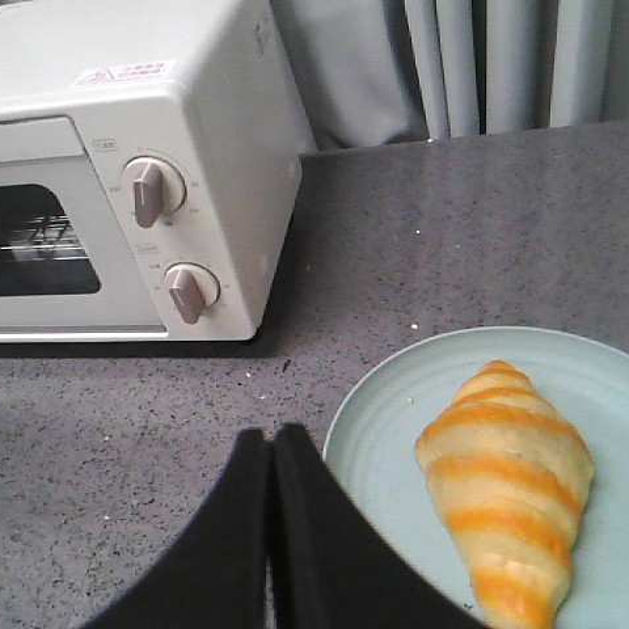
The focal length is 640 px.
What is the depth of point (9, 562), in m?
0.375
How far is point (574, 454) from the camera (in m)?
0.314
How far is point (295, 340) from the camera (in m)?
0.463
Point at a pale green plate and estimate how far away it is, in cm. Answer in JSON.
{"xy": [392, 444], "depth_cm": 37.6}
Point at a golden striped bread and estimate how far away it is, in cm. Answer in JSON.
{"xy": [507, 493], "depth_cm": 29.9}
